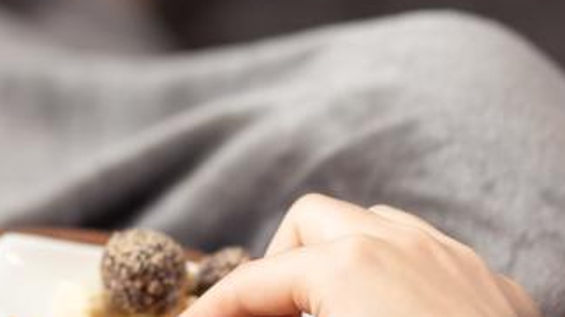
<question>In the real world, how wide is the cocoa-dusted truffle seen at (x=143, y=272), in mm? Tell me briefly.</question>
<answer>Somewhere near 31 mm.</answer>
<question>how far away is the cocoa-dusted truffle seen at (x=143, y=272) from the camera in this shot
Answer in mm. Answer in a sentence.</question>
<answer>I'd say 732 mm.</answer>
